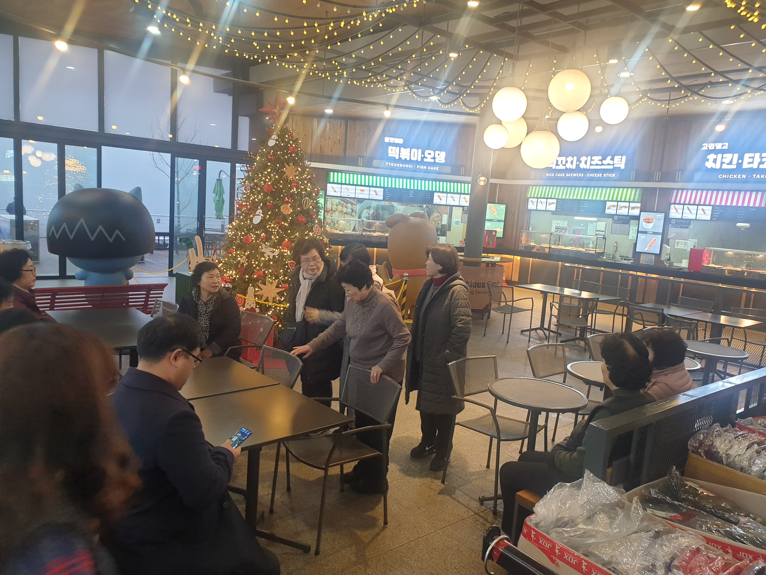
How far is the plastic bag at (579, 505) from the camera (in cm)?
212.0
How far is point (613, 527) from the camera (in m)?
1.751
